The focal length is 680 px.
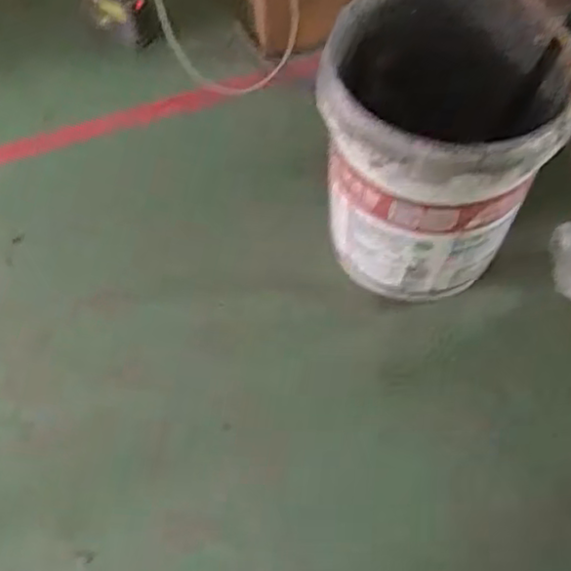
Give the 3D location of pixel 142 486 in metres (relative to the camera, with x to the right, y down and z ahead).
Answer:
(-0.189, 0.265, 0.896)

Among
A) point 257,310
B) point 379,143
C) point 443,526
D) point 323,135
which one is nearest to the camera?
point 379,143

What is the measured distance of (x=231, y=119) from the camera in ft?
4.04

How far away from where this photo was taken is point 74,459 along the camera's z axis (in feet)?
3.00

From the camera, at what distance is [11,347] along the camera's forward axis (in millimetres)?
1057

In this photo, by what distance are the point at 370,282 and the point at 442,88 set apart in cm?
30.7

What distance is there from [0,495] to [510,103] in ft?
2.95

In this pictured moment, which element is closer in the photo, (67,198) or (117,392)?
(117,392)

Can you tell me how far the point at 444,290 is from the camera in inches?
41.39

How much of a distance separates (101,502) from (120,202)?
55.3 cm

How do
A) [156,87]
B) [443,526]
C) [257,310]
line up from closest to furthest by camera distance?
[443,526] → [257,310] → [156,87]

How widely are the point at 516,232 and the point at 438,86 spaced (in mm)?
272

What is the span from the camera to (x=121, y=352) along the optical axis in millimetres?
1050

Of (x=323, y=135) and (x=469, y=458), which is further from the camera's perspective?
(x=323, y=135)

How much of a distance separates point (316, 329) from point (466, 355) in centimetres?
22.6

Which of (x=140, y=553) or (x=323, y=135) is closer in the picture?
(x=140, y=553)

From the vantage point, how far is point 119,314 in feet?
3.67

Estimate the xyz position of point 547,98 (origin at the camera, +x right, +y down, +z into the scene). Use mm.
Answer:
(359, -257, 944)

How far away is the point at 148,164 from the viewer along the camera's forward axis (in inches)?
49.49

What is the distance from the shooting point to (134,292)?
3.765 ft

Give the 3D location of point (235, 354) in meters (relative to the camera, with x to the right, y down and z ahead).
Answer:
(-0.075, 0.105, 1.032)

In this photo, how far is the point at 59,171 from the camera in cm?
127.5

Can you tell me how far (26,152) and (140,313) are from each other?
44.5 cm
